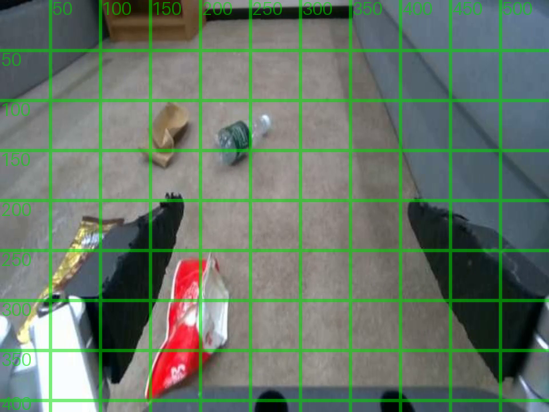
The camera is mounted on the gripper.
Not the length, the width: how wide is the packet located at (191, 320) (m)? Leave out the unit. 0.087
